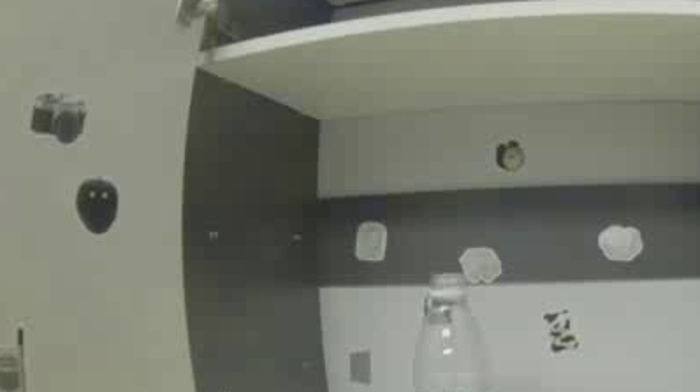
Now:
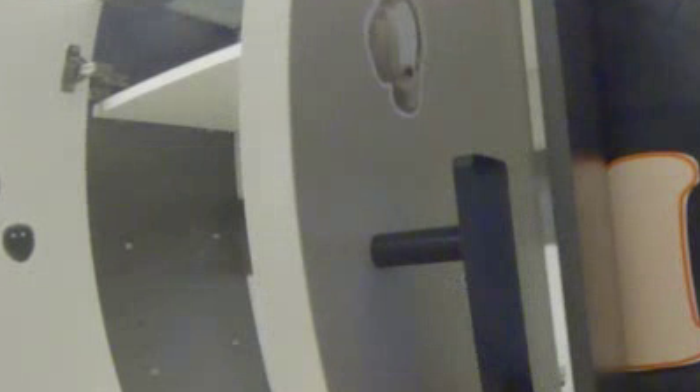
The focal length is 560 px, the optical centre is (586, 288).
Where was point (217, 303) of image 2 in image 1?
[287, 317]
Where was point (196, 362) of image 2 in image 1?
[264, 386]
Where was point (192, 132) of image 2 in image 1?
[286, 112]
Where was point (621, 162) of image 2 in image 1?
out of view
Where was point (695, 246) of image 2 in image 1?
out of view
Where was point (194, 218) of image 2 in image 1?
[276, 213]
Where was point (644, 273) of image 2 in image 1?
out of view
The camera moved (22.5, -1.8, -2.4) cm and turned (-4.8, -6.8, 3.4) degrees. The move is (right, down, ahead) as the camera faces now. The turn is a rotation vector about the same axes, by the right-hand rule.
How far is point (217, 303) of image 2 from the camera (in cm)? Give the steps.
Match in image 1: (287, 317)
Lens distortion: too large to triangulate
Depth ~ 61.5 cm
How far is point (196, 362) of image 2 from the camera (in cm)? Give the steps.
Match in image 1: (264, 386)
Lens distortion: too large to triangulate
Depth ~ 56.3 cm
